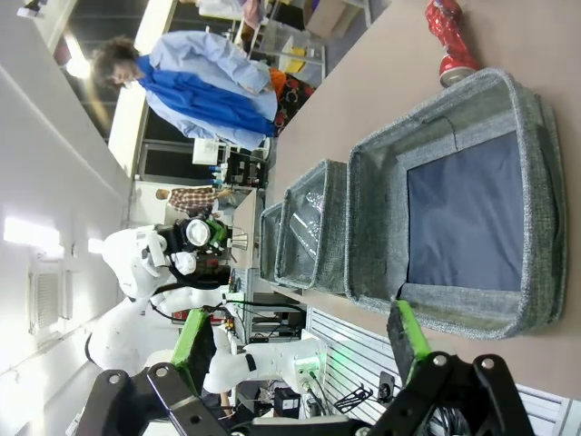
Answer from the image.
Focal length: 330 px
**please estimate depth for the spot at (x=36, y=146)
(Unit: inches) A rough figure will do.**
about 84 in

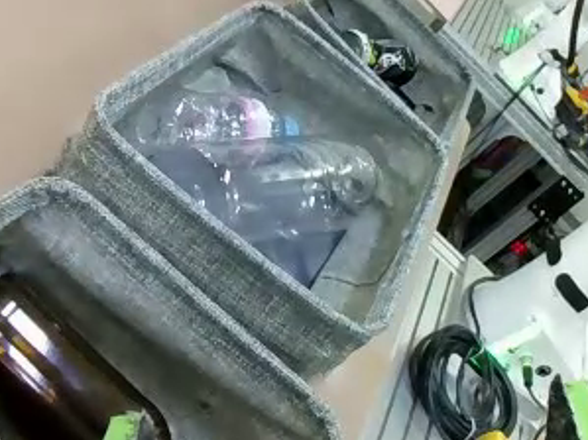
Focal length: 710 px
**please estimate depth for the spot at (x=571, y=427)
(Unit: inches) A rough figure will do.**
about 5 in

